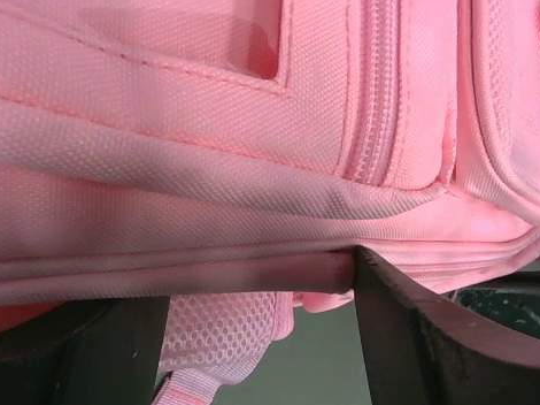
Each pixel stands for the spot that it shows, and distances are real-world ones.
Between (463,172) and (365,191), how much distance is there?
56mm

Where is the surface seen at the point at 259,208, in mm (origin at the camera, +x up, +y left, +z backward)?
(-1, 3, -100)

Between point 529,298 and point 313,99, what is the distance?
0.656 ft

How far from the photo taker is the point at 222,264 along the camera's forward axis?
0.11 meters

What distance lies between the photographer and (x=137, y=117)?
0.08 meters

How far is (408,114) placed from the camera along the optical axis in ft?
0.37

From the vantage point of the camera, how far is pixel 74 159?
0.07 m

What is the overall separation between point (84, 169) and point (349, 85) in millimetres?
64

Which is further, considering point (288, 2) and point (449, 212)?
point (449, 212)

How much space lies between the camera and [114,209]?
0.282ft

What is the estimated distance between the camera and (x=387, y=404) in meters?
0.11

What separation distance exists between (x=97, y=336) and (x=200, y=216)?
1.23 inches

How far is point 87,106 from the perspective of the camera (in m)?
0.07

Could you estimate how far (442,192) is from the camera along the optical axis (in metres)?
0.12

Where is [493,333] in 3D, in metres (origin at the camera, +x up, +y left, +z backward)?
(-0.023, -0.040, -0.081)

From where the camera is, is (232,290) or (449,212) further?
(449,212)

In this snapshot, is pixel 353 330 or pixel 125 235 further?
pixel 353 330
